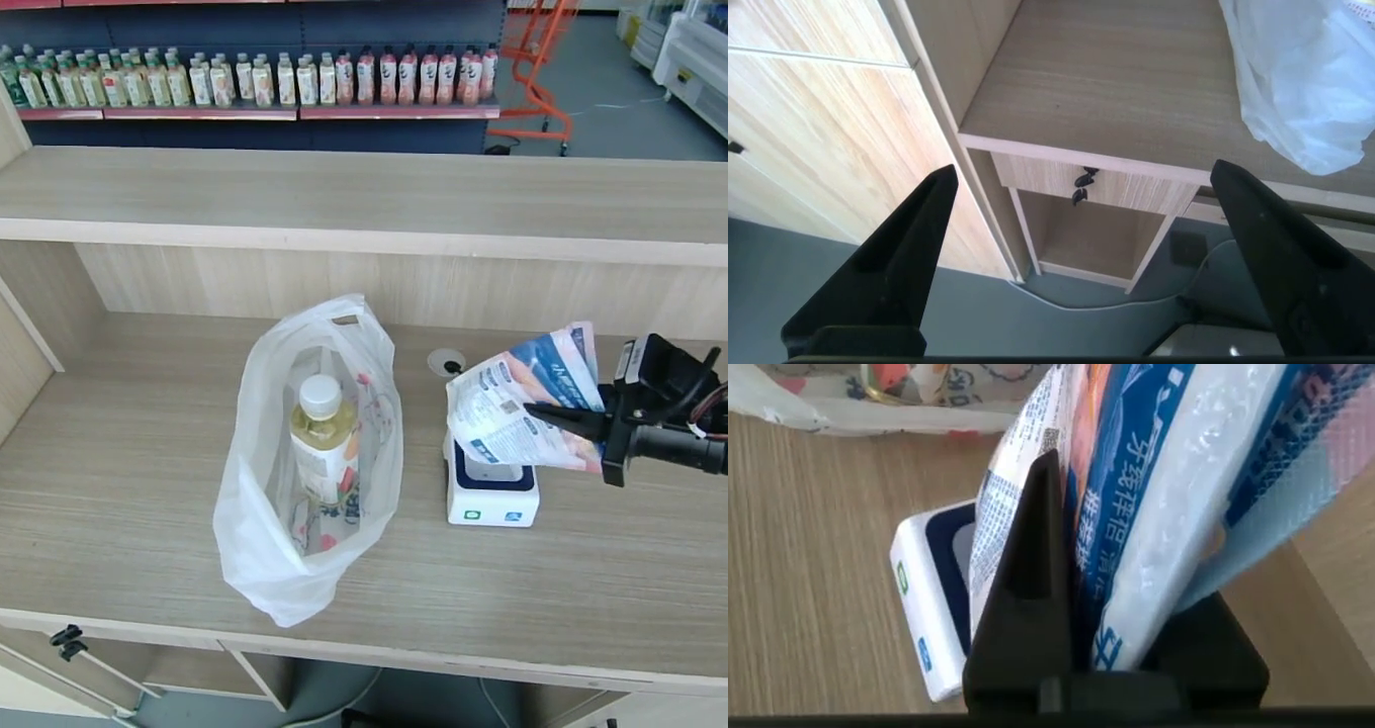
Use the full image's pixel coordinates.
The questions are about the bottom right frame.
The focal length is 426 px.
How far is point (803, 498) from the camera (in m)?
0.275
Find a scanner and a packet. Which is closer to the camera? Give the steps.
Scanner: at (935, 592), depth ~ 22.3 cm
Packet: at (1201, 455), depth ~ 5.7 cm
Compare the depths: 5.7 < 22.3
Closer: packet
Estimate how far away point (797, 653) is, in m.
0.234
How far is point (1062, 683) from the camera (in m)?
0.063
